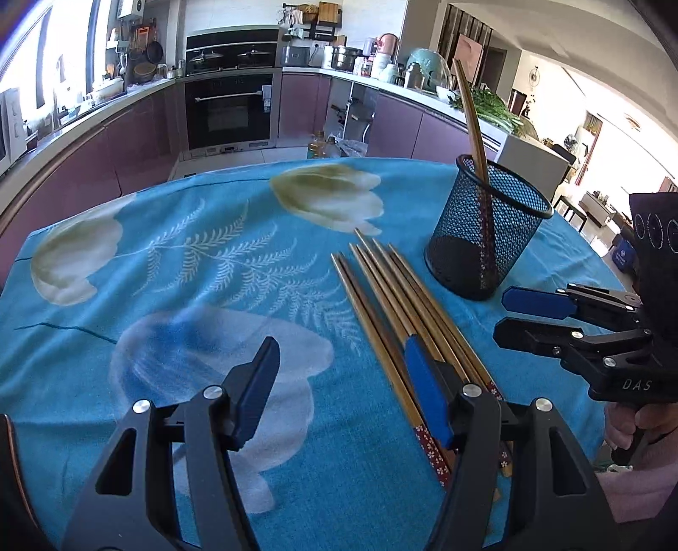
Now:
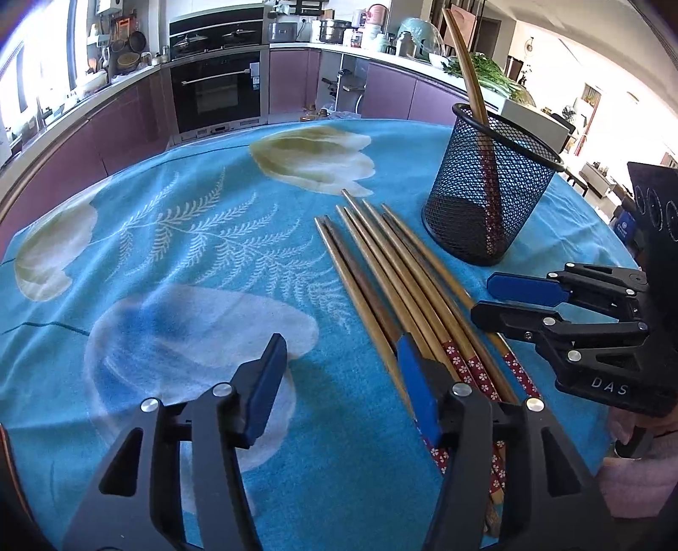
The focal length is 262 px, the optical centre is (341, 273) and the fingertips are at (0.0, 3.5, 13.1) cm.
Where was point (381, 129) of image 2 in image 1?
[390, 169]
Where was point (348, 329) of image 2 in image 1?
[359, 352]
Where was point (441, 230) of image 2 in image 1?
[441, 268]
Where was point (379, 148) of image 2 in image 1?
[387, 188]
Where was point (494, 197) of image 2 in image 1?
[489, 239]
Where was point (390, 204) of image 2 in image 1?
[396, 244]
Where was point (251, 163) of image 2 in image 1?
[272, 197]
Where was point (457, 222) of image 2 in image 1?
[456, 260]
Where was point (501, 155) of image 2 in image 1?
[497, 203]
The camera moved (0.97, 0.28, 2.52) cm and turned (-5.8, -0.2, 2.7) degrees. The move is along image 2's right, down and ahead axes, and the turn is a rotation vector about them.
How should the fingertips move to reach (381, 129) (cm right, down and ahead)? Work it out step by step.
Same point in image 1: (390, 169)
Lens distortion: too large to triangulate
Estimated depth: about 28.5 cm
Right of the camera: about 4.9 cm
Down from the camera: about -17.7 cm
From the fingertips = (right, down, depth) - fingertips = (4.9, -17.7, 28.5) - (0.0, 3.5, 13.1) = (4.9, -21.2, 15.4) cm
Between the fingers? no
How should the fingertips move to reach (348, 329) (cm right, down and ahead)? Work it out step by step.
Same point in image 1: (359, 352)
Lens distortion: small
Corrected for the turn = (359, 352) rotated by (5.8, 0.2, -2.7) degrees = (362, 323)
Shift in x = 362 - 348 = 14 px
Pixels from centre = 362 - 341 = 21 px
Depth = (focal length * move right - pixels from centre * move ahead) / shift = (262 * 0.97 - 21 * 2.52) / 14 = (254.14 - 52.92) / 14 = 201.22 / 14 = 14.4 cm
Right of the camera = (x - centre x) * depth / focal length = (348 - 341) * 14.4 / 262 = 0.4 cm
Down from the camera = (y - centre y) * depth / focal length = (329 - 273) * 14.4 / 262 = 3.1 cm
From the fingertips = (right, down, depth) - fingertips = (0.4, 3.1, 14.4) - (0.0, 3.5, 13.1) = (0.4, -0.4, 1.3) cm
Between the fingers? maybe
